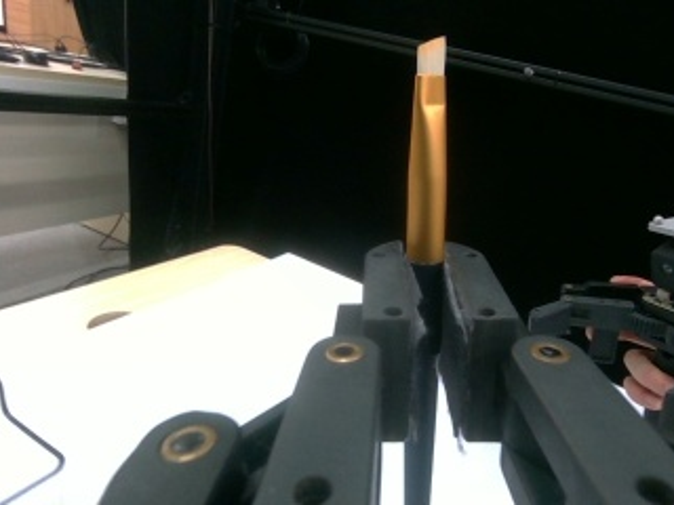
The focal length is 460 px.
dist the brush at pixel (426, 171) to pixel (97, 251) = 215 cm
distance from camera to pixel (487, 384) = 8 cm
